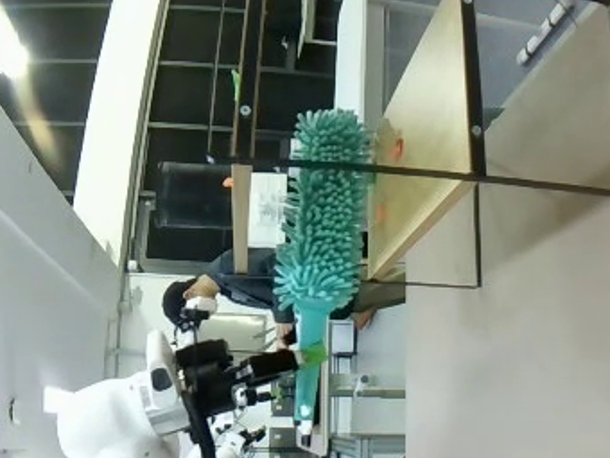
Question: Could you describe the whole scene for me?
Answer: The view is turned sideways and looks into an indoor workspace with pale walls and a dark gridded ceiling. A teal duster is held up beside wooden boards on a thin black frame. Behind it are a dark-haired person in dark clothing and some white and black robotic equipment.

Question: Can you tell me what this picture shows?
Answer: A teal duster with a shaggy head is held up near wooden shelf boards with a dark frame, with a person and robotic equipment in the background.

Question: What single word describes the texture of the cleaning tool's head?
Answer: Shaggy

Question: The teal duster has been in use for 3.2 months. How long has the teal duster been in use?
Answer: 3.2 months

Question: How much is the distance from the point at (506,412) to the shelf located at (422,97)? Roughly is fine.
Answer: Around 39 cm

